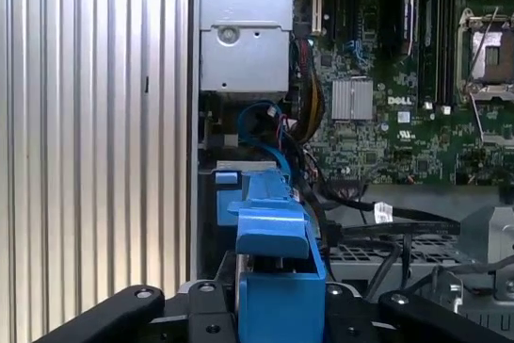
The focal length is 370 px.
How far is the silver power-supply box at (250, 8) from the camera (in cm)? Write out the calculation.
Actual size: about 6.4 cm
Edge pixels: (201, 7), (292, 9)
Size in the image = sqrt((292 - 201)^2 + (9 - 7)^2) = 91 px
Distance = focal length * actual size / size in the image = 370 * 6.4 / 91 = 26.0 cm
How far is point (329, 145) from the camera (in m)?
0.409
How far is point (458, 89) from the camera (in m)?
0.403
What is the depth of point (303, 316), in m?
0.100
